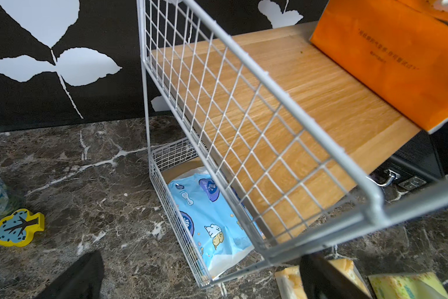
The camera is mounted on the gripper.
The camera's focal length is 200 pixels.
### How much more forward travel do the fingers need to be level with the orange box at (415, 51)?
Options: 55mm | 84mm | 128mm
128mm

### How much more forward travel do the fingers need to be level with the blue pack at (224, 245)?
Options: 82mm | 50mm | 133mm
133mm

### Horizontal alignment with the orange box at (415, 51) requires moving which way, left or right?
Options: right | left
right

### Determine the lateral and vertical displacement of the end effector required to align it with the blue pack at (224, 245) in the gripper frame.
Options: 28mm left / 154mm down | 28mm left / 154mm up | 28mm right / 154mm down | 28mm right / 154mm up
28mm right / 154mm down

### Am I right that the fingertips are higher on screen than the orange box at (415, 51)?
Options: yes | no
no

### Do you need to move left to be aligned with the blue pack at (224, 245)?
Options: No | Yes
No

